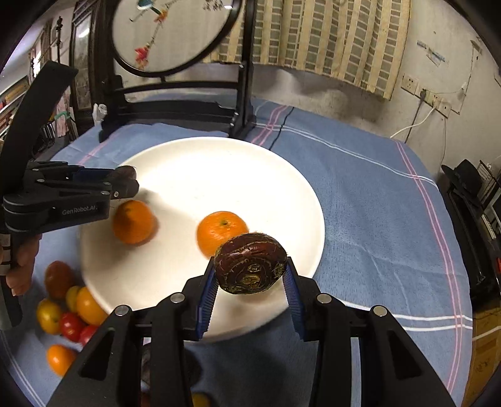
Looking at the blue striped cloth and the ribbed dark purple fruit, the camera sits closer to the ribbed dark purple fruit.
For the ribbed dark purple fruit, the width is 3.9 centimetres.
